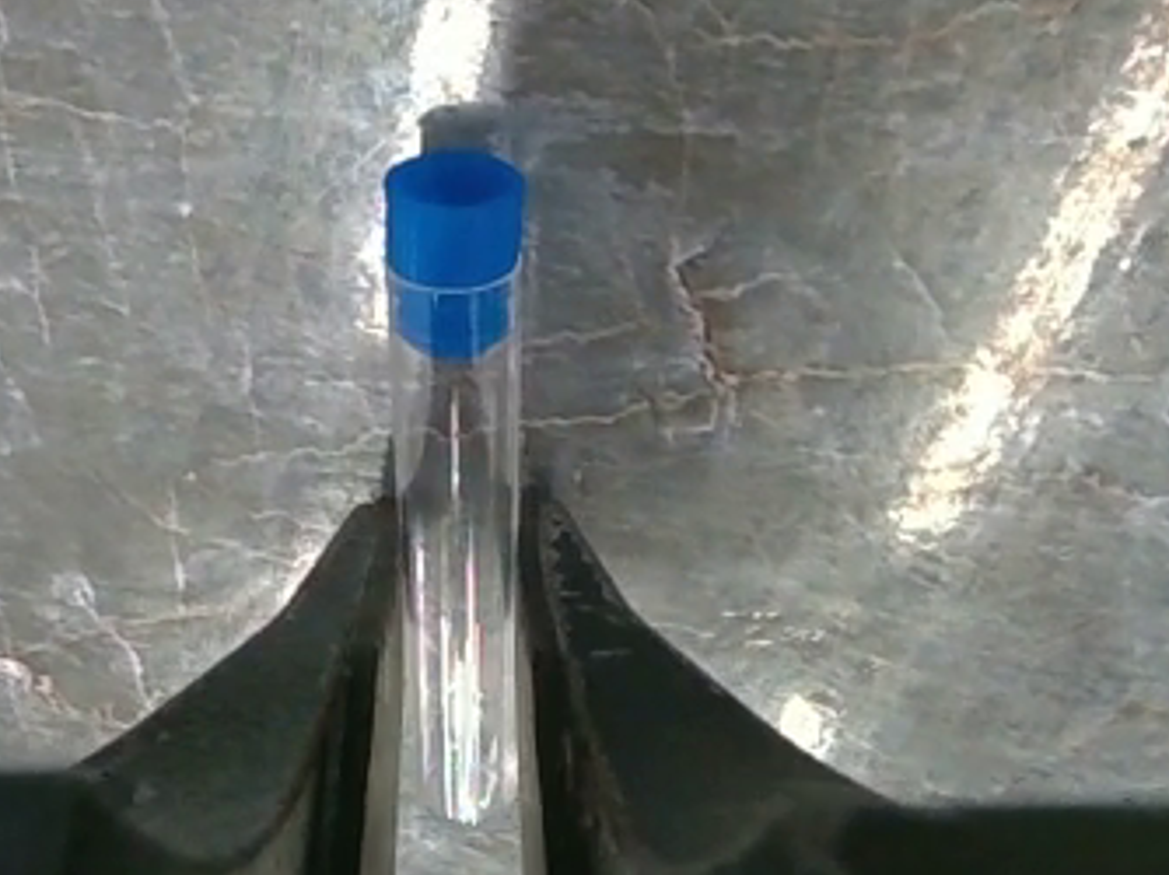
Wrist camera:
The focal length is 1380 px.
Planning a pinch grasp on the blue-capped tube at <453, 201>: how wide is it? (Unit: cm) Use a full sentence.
The span of the blue-capped tube at <453, 201> from edge to edge is 1.3 cm.

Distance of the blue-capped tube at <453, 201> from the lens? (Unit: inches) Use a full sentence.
The depth of the blue-capped tube at <453, 201> is 4.7 in.

